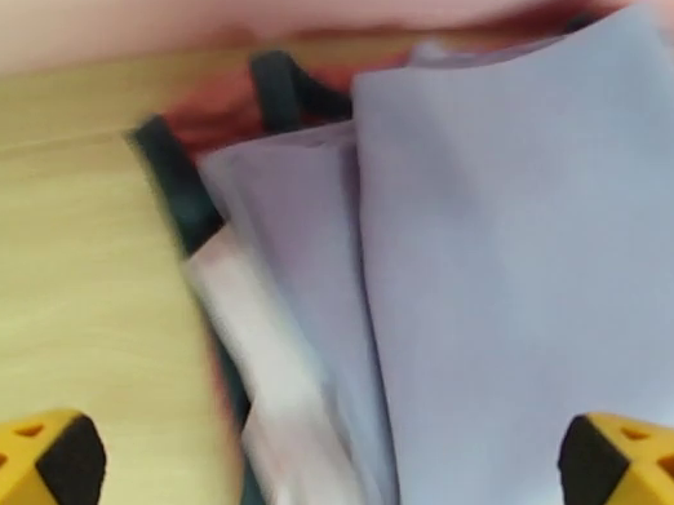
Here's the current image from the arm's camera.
Q1. Is the pale grey-lilac shirt at (551, 260) inside 60 millimeters of the manipulator's finger tips?
A1. no

